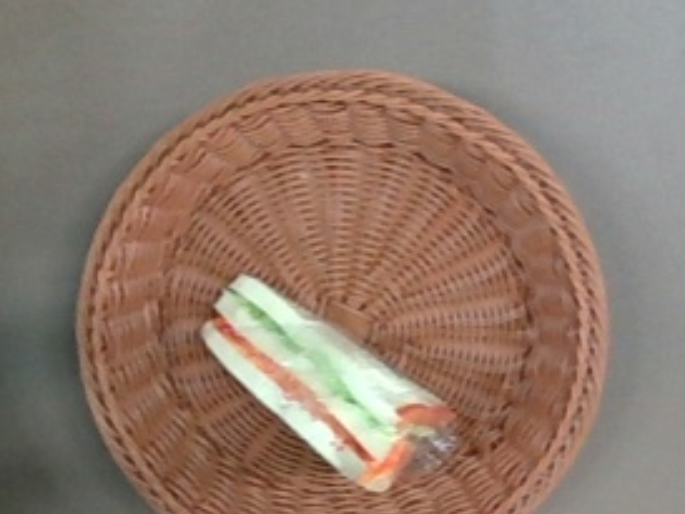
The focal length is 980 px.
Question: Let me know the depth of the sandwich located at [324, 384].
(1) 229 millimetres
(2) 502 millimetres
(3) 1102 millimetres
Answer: 2

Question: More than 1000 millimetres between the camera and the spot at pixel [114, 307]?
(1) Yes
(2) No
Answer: 2

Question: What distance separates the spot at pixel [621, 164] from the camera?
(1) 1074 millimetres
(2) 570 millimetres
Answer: 2

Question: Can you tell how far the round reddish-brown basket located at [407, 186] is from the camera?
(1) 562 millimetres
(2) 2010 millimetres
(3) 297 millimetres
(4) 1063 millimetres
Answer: 1

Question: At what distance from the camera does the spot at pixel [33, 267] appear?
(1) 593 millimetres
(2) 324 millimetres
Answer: 1

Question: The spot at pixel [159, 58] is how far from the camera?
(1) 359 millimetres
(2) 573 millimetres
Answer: 2

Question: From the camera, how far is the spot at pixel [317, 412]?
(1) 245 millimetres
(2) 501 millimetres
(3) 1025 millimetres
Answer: 2

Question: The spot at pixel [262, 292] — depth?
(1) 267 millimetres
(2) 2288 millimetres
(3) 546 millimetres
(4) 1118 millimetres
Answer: 3

